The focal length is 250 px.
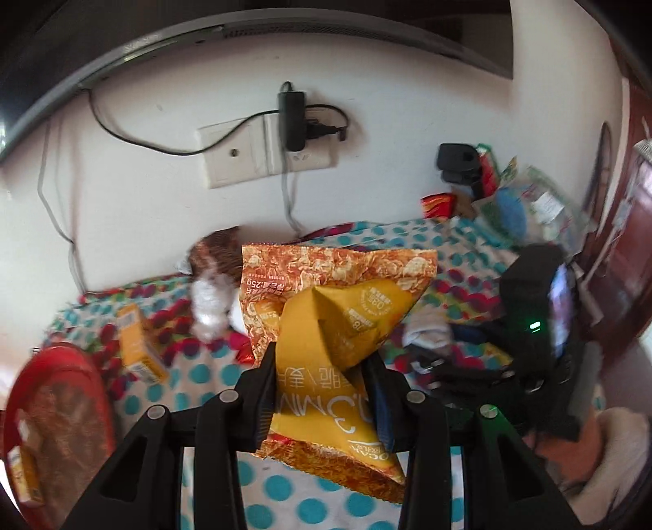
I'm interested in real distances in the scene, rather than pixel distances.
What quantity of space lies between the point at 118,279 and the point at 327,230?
366mm

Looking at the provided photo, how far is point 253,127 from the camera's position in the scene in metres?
0.258

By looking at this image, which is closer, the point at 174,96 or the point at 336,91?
the point at 174,96

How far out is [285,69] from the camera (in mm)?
221

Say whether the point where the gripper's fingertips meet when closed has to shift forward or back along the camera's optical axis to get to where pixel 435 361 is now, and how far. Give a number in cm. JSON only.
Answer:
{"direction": "forward", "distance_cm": 5.5}

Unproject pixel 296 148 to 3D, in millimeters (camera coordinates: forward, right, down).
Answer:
(252, -29, -149)

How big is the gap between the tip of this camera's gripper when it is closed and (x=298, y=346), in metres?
0.042

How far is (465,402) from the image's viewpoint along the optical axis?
0.448 feet

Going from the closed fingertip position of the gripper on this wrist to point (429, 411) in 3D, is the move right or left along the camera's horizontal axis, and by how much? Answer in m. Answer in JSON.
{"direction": "right", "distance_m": 0.034}

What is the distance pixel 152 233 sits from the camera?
299 millimetres

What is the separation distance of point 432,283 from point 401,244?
3.66 inches

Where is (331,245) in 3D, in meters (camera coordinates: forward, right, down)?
(0.384, 0.014, -0.056)

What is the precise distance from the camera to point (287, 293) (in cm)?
12.5

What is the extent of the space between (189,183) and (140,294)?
0.187 m

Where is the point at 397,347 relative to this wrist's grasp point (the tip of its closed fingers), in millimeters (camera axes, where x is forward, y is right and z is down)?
(120, 80, 35)

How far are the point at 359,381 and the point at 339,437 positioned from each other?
0.024 metres

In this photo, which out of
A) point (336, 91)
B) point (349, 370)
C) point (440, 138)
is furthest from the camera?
point (440, 138)

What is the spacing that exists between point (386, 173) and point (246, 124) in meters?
0.229

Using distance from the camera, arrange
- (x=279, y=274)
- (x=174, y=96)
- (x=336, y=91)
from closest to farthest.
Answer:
(x=279, y=274)
(x=174, y=96)
(x=336, y=91)

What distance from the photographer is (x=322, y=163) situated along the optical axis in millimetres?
320

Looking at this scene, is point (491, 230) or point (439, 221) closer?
point (491, 230)

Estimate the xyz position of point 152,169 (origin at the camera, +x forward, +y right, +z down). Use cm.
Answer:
(24.5, -21.9, -14.5)

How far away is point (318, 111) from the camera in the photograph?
0.270 m

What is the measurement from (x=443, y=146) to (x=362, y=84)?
174mm

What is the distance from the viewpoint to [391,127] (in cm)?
31.7

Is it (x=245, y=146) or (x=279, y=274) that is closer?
(x=279, y=274)

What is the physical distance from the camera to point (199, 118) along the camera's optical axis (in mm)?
228
